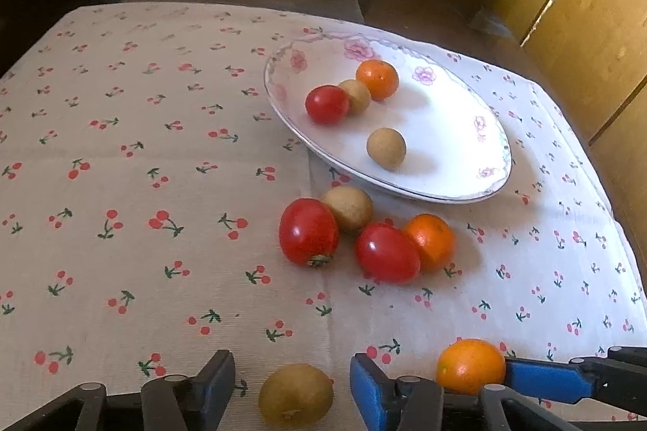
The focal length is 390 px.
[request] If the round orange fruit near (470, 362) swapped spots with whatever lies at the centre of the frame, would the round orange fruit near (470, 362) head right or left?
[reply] left
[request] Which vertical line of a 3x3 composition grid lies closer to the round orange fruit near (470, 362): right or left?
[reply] right
